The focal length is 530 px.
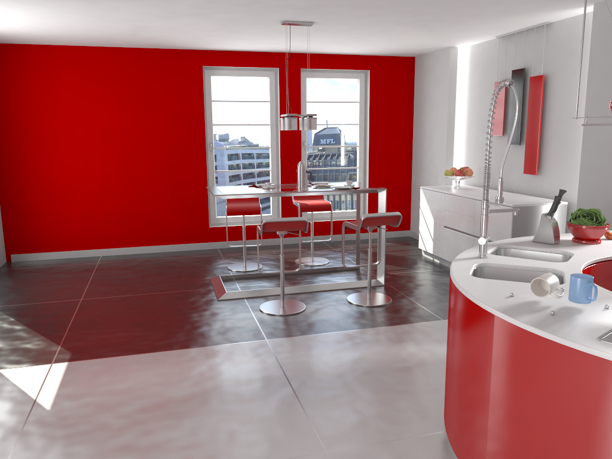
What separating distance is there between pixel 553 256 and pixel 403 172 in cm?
487

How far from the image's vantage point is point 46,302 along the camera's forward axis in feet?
16.4

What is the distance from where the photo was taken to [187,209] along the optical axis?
7055mm

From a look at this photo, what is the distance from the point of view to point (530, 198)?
5.33 m

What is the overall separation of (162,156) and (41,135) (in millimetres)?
1430

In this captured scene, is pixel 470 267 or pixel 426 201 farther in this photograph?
pixel 426 201

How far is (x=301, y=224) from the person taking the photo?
176 inches

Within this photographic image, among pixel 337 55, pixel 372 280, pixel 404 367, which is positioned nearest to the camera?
pixel 404 367

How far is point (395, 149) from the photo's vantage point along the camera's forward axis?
7.70m

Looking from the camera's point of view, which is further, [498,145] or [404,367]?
[498,145]

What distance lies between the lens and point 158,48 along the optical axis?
6620mm

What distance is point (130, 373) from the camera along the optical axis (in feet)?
11.5

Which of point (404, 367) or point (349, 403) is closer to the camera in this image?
point (349, 403)

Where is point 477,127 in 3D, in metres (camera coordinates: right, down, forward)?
(2.11, -1.26, 6.54)

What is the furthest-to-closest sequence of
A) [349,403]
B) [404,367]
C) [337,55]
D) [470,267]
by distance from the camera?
[337,55] > [404,367] > [349,403] > [470,267]

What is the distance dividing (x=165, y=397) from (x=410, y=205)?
5.50 meters

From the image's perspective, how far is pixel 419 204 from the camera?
25.2ft

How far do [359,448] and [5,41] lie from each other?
598 centimetres

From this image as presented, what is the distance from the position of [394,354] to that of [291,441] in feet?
4.20

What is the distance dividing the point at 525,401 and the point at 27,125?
638 cm

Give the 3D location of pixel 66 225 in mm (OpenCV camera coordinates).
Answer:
(-3021, -49, 6689)

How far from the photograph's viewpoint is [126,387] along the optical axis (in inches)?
130

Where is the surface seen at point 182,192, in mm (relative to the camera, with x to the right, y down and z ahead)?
(-1630, -485, 6999)
